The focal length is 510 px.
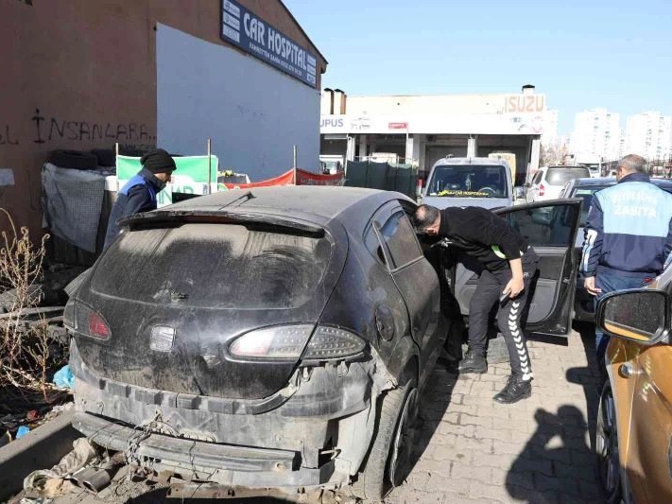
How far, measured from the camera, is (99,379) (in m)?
2.69

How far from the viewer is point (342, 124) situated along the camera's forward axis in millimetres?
35030

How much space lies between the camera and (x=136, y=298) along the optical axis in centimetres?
260

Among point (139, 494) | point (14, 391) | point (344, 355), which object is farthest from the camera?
point (14, 391)

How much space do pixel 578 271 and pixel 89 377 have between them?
15.0ft

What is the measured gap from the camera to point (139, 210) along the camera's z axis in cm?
446

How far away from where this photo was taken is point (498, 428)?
3.82m

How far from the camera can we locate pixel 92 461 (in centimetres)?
318

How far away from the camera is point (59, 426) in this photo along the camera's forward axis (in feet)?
10.9

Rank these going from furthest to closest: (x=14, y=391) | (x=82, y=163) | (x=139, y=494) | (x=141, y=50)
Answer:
(x=141, y=50), (x=82, y=163), (x=14, y=391), (x=139, y=494)

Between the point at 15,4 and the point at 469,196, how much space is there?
8269 mm

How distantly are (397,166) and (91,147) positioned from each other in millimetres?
18896

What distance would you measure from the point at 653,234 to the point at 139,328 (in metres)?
3.59

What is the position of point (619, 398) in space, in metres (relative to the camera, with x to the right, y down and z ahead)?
(1.42, 0.74, 2.57)

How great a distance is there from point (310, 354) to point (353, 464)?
629 millimetres

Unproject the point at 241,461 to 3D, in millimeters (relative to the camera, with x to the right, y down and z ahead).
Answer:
(-433, 962, 2350)

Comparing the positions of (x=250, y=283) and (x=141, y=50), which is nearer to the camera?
(x=250, y=283)

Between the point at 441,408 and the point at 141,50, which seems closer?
the point at 441,408

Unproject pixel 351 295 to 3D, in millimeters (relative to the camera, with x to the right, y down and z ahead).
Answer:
(75, 215, 2533)

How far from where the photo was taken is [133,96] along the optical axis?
33.4ft

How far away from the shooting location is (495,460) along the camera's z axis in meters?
3.40

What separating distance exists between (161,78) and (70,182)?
4195mm

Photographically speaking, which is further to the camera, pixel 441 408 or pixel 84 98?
pixel 84 98
